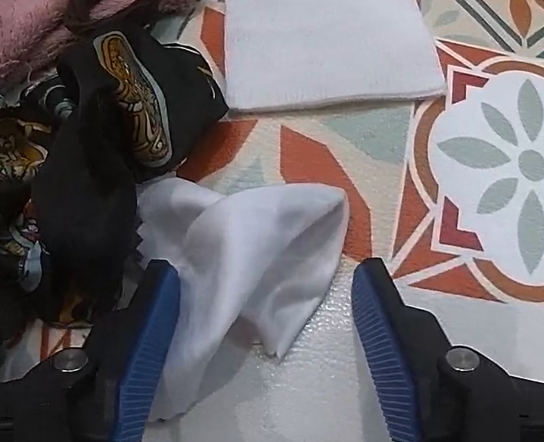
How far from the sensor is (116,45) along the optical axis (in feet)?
0.377

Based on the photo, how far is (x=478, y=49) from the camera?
157mm

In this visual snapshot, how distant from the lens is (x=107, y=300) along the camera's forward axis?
121 millimetres

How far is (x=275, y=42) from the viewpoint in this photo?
160 mm

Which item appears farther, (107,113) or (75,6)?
(75,6)

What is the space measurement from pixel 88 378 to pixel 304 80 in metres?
0.117

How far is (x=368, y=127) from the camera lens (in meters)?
0.148

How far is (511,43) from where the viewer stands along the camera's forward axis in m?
0.158

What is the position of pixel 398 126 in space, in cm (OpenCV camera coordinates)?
(4.2, -3.0, 14.7)

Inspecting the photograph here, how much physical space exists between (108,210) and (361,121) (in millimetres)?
86

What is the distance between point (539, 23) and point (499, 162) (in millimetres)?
77

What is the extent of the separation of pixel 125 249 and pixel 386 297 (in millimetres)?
64

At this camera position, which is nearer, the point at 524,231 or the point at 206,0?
the point at 524,231

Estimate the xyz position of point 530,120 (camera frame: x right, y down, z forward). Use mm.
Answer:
(92, -32, 144)

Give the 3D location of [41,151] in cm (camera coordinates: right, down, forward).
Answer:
(-7.4, -2.0, 13.7)

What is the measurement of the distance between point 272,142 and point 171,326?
6.9cm

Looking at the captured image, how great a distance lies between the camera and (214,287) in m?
0.107

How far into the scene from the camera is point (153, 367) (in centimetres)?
9.5

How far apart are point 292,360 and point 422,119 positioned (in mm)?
87

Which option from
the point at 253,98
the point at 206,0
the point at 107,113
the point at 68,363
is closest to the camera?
the point at 68,363

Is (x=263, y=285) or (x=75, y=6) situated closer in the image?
(x=263, y=285)

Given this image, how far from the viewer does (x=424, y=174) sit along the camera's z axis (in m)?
0.140

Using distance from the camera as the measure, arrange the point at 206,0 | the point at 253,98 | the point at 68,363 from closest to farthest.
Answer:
the point at 68,363
the point at 253,98
the point at 206,0
